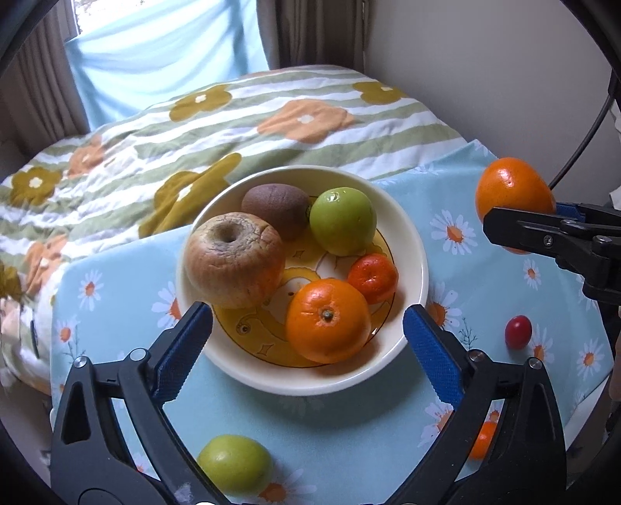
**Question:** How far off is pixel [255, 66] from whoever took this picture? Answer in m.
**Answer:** 1.121 metres

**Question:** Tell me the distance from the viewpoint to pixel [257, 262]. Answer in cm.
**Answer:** 14.0 centimetres

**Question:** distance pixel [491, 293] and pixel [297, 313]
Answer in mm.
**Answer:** 199 millimetres

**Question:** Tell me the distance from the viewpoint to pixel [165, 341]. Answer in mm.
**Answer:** 73 millimetres

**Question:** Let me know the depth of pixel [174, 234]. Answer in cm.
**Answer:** 23.3 centimetres

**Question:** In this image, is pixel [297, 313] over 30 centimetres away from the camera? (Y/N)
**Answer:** N

